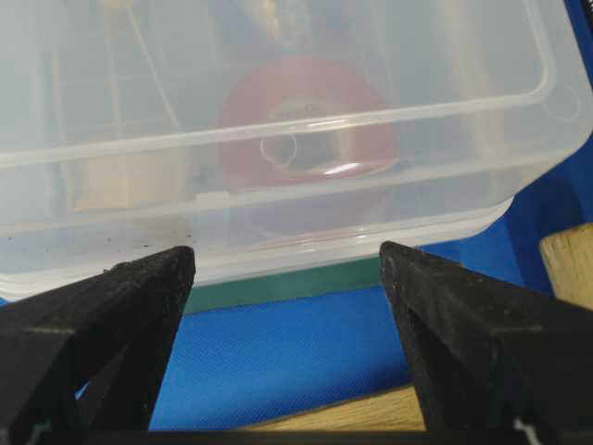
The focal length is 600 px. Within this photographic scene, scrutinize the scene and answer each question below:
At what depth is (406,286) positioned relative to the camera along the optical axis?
0.14 meters

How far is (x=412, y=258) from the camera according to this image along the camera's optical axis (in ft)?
0.44

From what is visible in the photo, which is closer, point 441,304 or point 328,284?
point 441,304

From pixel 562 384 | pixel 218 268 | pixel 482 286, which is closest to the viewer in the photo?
pixel 562 384

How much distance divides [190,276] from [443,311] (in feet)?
0.23

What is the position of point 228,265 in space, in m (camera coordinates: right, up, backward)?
(-0.025, -0.014, -0.237)

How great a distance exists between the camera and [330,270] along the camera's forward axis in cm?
29.7

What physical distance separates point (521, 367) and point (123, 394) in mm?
77

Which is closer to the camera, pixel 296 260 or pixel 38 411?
pixel 38 411

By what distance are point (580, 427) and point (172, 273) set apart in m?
0.09

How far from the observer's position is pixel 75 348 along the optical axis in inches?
3.59

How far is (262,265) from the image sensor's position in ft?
0.78

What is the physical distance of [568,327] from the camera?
8.8 cm

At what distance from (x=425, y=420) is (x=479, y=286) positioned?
0.114 feet

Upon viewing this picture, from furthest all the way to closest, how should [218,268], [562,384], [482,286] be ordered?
[218,268]
[482,286]
[562,384]

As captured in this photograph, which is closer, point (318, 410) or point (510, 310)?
point (510, 310)

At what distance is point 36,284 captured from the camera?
0.22m

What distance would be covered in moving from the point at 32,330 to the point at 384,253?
3.65 inches

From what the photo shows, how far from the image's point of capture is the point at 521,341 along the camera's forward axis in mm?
84

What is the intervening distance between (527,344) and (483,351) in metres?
0.01

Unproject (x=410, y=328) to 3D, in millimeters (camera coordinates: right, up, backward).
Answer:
(27, -22, -135)

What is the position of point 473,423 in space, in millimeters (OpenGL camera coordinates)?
(33, -36, -112)

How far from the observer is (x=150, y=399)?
0.418ft
